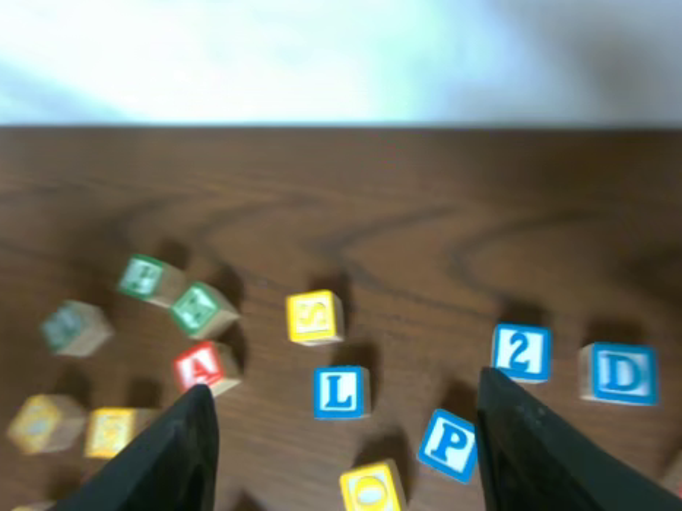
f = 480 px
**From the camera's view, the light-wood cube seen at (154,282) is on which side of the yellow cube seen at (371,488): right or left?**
Left.

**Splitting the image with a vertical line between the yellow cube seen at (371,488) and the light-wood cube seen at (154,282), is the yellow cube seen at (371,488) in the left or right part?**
Right.

